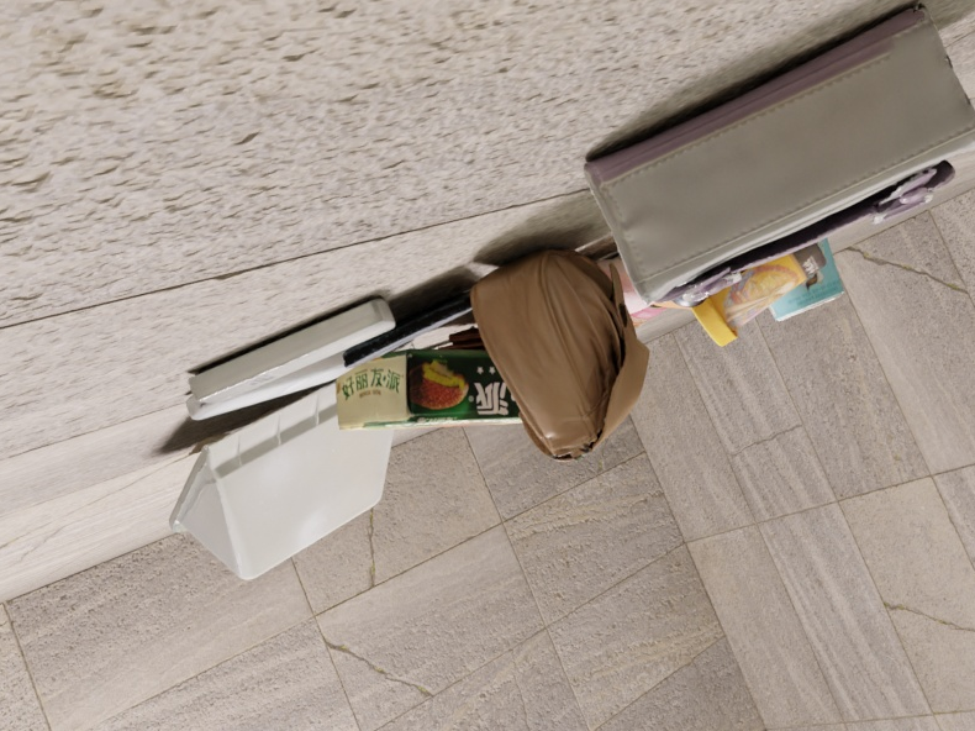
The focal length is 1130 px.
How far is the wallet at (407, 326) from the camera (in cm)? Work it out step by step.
Edges: (343, 363), (470, 300)
Real span ≈ 10.5 cm
Apparent span = √((470 − 343)² + (363 − 300)²) = 142 px
Depth = focal length × real span / apparent span = 1130 × 10.5 / 142 = 83.6 cm
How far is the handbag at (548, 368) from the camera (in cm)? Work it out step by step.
Edges: (526, 257), (601, 443)
Real span ≈ 14.9 cm
Apparent span = √((601 − 526)² + (443 − 257)²) = 201 px
Depth = focal length × real span / apparent span = 1130 × 14.9 / 201 = 83.8 cm
